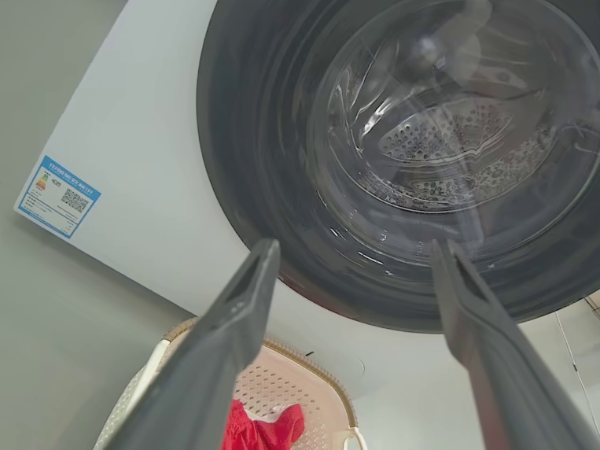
The surface at (222, 134) is how far from the surface at (443, 176)? Measure in millimetres.
My estimate is 247 millimeters.
How distant is the surface at (457, 426) from the surface at (330, 335)? Measure in millimetres.
Looks like 710 millimeters.
how far away is the surface at (457, 426) from the camera in this shot
Measure in millimetres.
The depth is 1010 millimeters.
Can you estimate how far the surface at (547, 42) is from the surface at (479, 68)? Measure in millimetres.
Around 62 millimeters.
How far away from the viewer does the surface at (330, 335) sit? Measure in millimetres.
It's about 586 millimeters away.
Estimate how far from the lens the surface at (443, 176) is. Measure in millimetres.
Roughly 430 millimeters.
In this picture, how far from the camera is the surface at (479, 68)? Measure in millimetres.
Around 345 millimeters.
